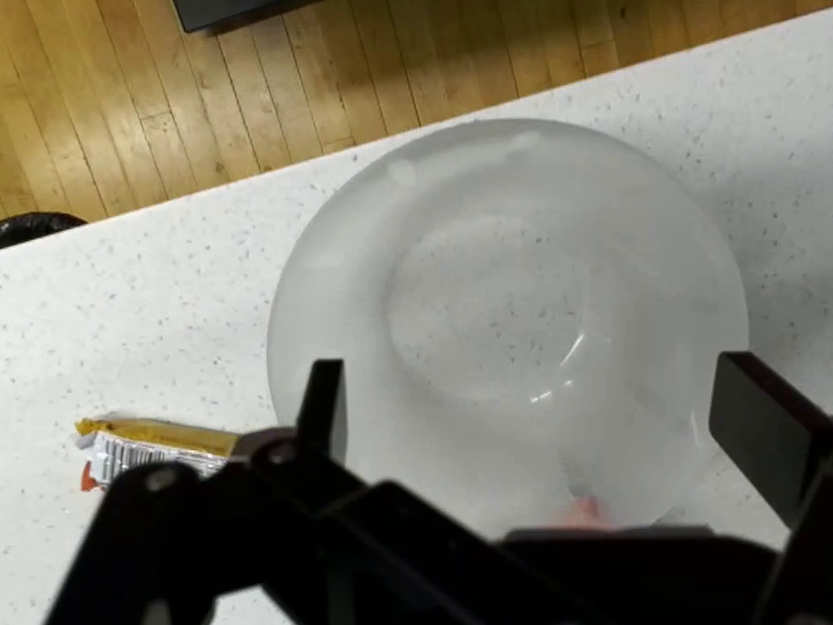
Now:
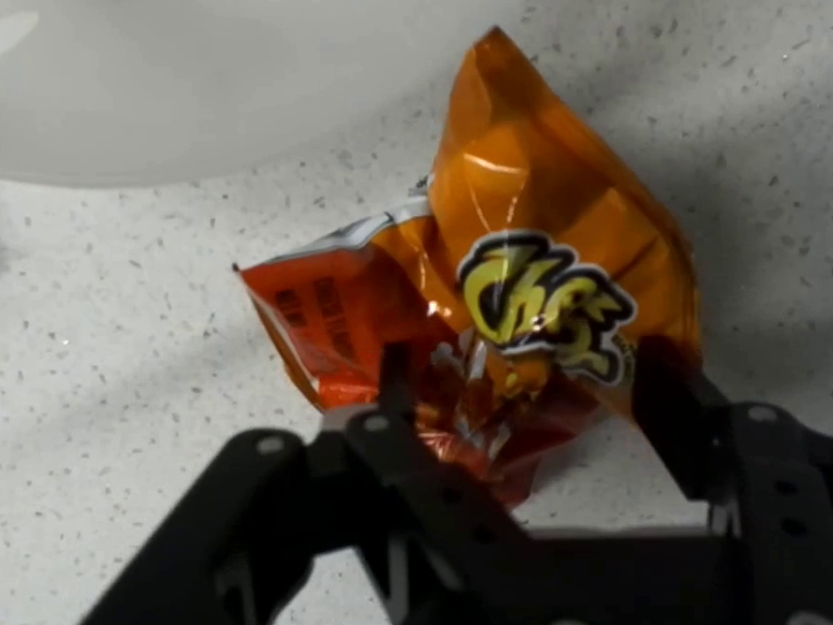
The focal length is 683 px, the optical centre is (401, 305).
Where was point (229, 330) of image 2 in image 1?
hidden
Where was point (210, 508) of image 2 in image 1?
on the gripper
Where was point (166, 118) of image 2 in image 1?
[463, 511]
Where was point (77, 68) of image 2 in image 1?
[411, 466]
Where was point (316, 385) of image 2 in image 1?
hidden
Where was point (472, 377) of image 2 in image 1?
hidden
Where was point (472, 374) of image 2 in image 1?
hidden
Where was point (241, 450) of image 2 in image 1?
on the gripper
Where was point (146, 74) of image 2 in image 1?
[436, 465]
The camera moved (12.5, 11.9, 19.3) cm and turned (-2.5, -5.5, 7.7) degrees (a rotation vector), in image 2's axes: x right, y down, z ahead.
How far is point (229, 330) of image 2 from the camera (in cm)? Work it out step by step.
Same point in image 1: hidden, so can't triangulate
Estimated depth ≈ 21.7 cm
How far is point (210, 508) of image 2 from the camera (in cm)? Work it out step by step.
Same point in image 1: it moves with the camera, so can't triangulate
Estimated depth ≈ 10.1 cm
